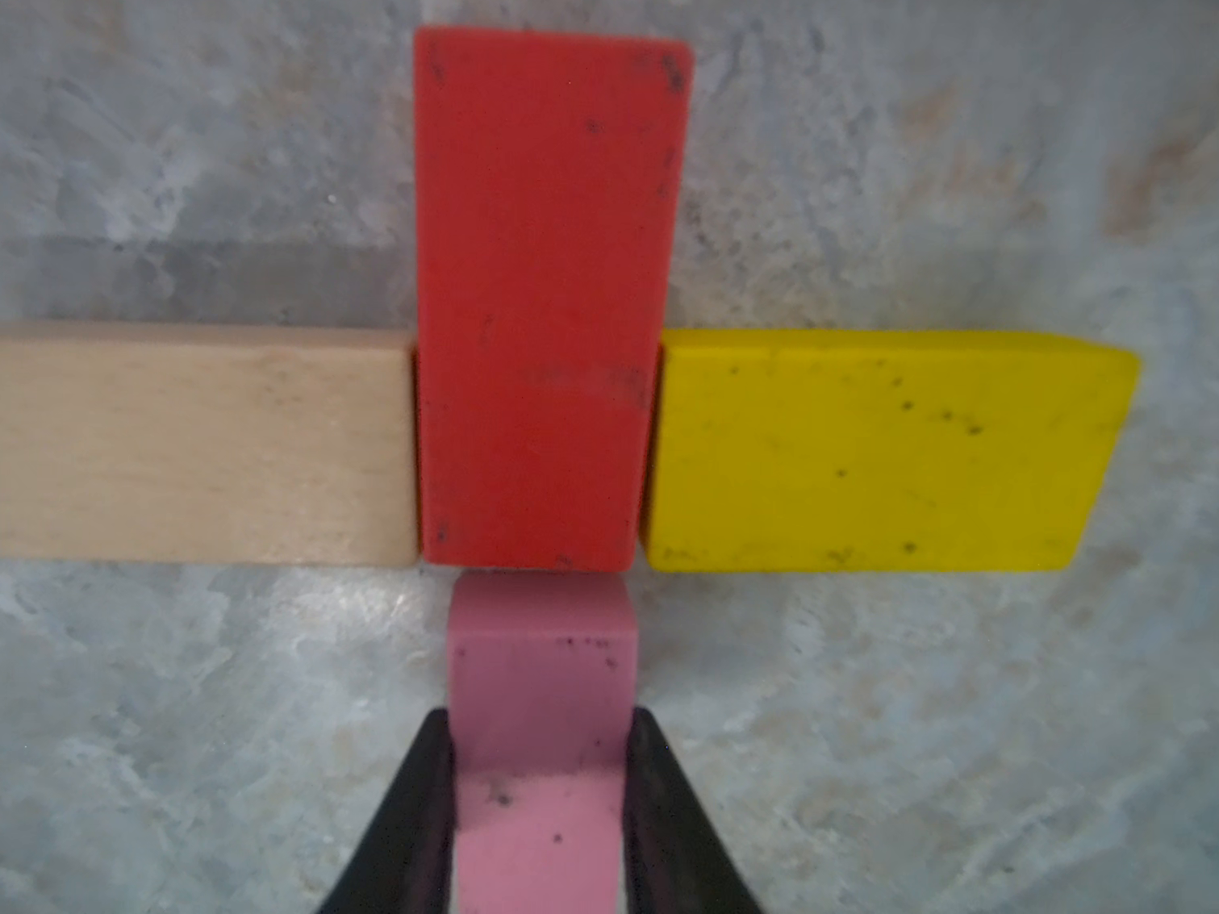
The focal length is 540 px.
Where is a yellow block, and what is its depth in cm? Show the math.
Position in the image: (877, 450)
Edges: (653, 450), (1112, 450)
Size in pixels = 1112 - 653 = 459 px
True size ≈ 6.3 cm
Distance from the camera = focal length · true size / size in pixels = 540 · 6.3 / 459 = 7.4 cm
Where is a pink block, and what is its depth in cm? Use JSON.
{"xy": [542, 658], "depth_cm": 7.8}
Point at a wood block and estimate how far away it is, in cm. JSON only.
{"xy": [181, 440], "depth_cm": 7.2}
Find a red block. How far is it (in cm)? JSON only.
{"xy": [542, 282], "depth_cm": 6.7}
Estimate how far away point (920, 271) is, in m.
0.082
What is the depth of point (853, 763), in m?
0.111
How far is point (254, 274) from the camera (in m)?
0.079
